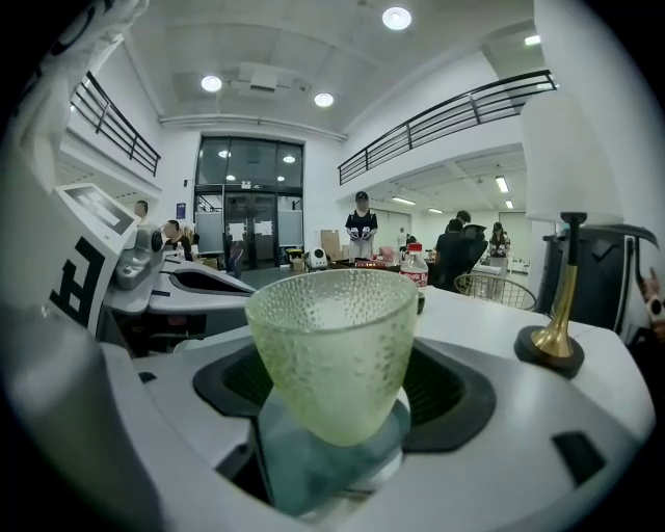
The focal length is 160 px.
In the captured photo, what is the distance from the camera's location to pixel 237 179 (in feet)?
13.515

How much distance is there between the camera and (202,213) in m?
3.777

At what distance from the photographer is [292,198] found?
5.045 m

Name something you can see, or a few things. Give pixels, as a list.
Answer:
- green bumpy glass cup (334, 342)

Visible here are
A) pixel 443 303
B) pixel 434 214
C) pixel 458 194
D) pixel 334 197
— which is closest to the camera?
pixel 443 303

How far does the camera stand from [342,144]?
17.007 feet

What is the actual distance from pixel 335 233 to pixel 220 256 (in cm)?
385.9

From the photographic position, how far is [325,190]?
5326 mm

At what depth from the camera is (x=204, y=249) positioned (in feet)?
13.056

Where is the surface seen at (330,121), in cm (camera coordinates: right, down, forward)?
(-19.2, -496.5, 441.1)

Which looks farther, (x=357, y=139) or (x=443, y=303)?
(x=357, y=139)

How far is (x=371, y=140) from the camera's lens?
3838 millimetres

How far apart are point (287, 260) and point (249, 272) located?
4.326 ft

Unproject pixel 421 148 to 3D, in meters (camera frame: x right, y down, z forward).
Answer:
(1.671, -2.255, 2.468)

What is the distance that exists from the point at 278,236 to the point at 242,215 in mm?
1338

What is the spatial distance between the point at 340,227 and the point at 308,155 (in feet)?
9.278

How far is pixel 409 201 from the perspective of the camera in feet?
16.954

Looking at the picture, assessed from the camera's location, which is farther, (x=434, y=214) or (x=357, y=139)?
(x=434, y=214)
